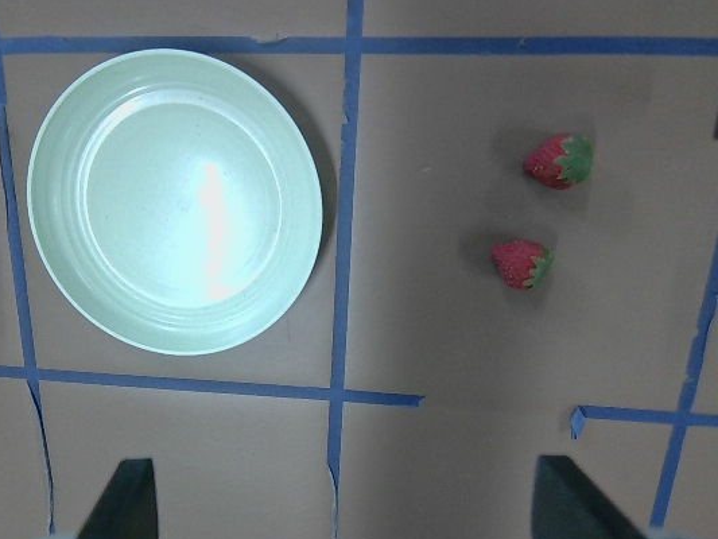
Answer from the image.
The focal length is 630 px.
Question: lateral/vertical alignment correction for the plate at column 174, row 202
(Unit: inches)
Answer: 3.9in to the left, then 2.4in up

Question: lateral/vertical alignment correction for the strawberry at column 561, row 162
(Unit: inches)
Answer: 5.3in to the right, then 3.3in up

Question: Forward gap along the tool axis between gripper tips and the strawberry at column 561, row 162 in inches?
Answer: about 9.0in

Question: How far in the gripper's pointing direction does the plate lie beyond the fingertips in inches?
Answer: about 11.0in

